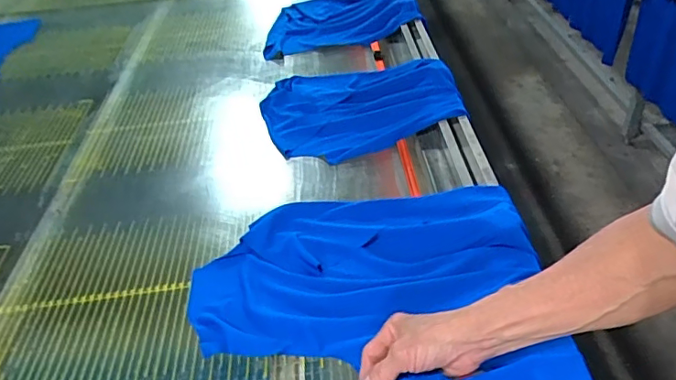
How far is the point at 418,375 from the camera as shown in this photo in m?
0.491

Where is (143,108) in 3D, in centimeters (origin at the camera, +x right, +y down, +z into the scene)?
(-36.2, -15.3, 100.7)

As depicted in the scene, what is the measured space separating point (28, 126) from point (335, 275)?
2.248 feet

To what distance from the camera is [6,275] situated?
0.728 m

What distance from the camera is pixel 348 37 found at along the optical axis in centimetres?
117.8

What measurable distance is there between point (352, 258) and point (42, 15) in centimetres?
122.8

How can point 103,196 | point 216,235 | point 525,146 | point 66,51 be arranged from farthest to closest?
1. point 525,146
2. point 66,51
3. point 103,196
4. point 216,235

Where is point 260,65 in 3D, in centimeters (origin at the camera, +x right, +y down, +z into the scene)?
(-15.9, -26.0, 110.2)

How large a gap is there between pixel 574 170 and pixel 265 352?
5.515ft

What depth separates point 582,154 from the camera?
78.93 inches

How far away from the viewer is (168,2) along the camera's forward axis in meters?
1.404

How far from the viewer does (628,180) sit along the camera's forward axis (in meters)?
1.769

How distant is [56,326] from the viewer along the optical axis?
0.642 metres

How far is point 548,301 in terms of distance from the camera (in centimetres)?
45.0

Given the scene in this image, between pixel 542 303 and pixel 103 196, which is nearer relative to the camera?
pixel 542 303

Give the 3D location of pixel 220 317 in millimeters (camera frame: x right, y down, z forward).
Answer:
(-135, 148, 618)

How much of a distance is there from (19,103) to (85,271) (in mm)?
613

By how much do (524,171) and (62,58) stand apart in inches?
59.02

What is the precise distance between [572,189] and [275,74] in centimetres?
125.4

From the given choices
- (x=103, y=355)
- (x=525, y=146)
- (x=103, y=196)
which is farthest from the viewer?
(x=525, y=146)

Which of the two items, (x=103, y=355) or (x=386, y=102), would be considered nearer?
(x=103, y=355)

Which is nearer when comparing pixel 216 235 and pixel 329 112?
pixel 216 235

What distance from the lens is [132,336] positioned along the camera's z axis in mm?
614
